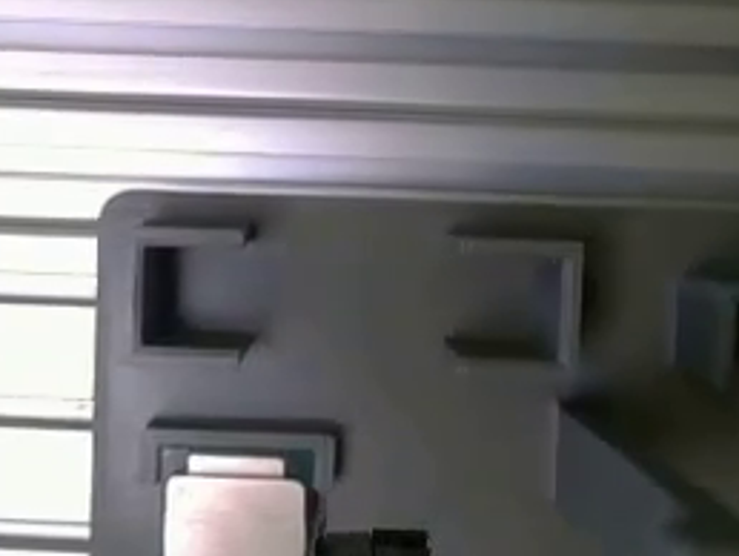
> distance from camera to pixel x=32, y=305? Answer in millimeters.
352
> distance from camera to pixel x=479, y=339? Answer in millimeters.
353
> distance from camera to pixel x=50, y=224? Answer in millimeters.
351
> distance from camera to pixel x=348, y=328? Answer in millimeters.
350
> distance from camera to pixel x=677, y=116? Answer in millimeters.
359
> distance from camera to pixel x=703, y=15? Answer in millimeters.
356
